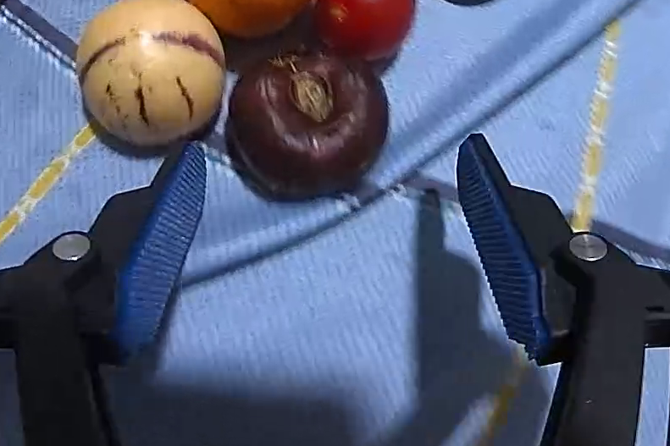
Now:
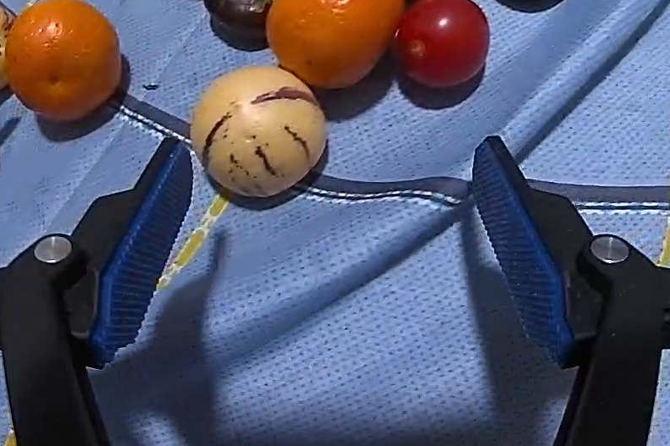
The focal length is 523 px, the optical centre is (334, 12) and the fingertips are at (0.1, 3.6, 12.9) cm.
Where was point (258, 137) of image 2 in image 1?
[143, 76]
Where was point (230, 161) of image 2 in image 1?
[105, 91]
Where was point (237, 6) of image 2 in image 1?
out of view
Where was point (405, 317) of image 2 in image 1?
[307, 305]
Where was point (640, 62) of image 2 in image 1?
[561, 83]
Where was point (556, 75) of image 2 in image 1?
[479, 77]
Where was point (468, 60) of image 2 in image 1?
[390, 37]
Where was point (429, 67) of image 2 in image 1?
[347, 35]
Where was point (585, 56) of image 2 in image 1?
[511, 65]
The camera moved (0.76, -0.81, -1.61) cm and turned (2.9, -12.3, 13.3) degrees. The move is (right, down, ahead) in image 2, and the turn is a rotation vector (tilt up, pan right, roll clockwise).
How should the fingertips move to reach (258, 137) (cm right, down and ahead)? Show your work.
Same point in image 1: (143, 76)
Lens distortion: too large to triangulate
Depth ≈ 14.0 cm
Right of the camera = (x - centre x) · depth / focal length = (258 - 334) · 14.0 / 523 = -2.0 cm
Down from the camera = (y - centre y) · depth / focal length = (137 - 12) · 14.0 / 523 = 3.3 cm
From the fingertips = (right, down, depth) - fingertips = (-2.0, 3.3, 14.0) - (0.1, 3.6, 12.9) = (-2.1, -0.3, 1.1) cm
Would the fingertips close on that exact spot? maybe
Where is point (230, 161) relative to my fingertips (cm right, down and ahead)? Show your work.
Same point in image 1: (105, 91)
Lens distortion: too large to triangulate
Depth ≈ 14.1 cm
Right of the camera ≈ -2.9 cm
Down from the camera ≈ 4.2 cm
From the fingertips = (right, down, depth) - fingertips = (-2.9, 4.2, 14.1) - (0.1, 3.6, 12.9) = (-3.0, 0.6, 1.2) cm
Would the fingertips close on that exact spot? maybe
